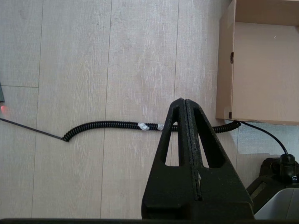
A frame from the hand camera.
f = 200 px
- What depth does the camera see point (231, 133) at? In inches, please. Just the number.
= 24.7
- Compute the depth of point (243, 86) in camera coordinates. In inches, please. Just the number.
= 24.5
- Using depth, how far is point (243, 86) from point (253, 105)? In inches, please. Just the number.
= 2.8
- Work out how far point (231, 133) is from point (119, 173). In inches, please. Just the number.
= 14.7
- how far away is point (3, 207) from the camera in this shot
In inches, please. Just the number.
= 25.7
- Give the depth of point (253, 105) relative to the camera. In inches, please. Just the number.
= 24.4
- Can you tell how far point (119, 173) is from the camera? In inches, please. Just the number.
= 25.1
